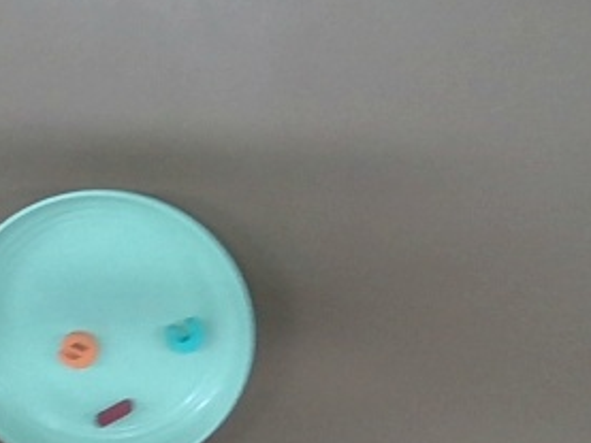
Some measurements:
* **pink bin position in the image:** Not visible.
* **the surface at (x=274, y=218) camera depth:** 0.553 metres.
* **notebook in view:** Nope.
* **range to the surface at (x=532, y=111):** 0.561 metres.
* **green plate pixel:** (x=22, y=265)
